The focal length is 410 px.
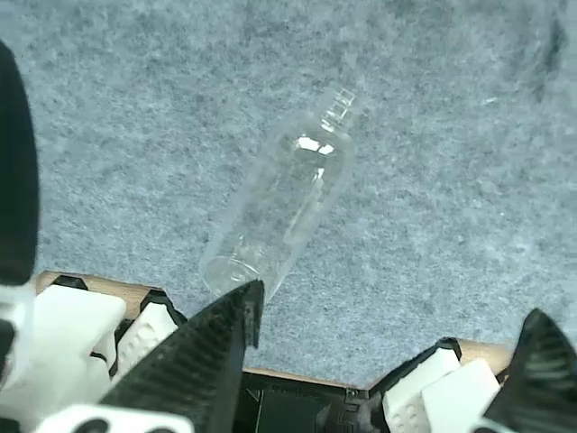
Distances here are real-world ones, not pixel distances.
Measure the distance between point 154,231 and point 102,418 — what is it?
0.165 meters

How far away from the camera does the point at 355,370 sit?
0.252 meters

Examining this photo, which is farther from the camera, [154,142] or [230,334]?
[154,142]

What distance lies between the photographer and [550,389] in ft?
0.264

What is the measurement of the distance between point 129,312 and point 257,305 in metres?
0.161

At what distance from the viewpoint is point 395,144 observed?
0.662 ft

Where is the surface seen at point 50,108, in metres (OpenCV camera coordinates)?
(-0.127, -0.055, 0.208)

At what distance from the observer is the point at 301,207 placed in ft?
0.713

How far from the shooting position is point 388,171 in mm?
207

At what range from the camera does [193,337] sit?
9.8 centimetres

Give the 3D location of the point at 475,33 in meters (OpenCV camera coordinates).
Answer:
(0.079, -0.082, 0.183)

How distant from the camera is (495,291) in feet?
0.742

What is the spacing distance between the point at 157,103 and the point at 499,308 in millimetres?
214

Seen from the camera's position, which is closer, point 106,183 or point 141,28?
point 141,28

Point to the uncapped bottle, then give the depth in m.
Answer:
(287, 201), 0.217 m

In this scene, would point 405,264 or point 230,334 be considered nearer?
point 230,334

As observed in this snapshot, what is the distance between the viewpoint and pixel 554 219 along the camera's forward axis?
21.0 cm

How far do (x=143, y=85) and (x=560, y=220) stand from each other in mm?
221
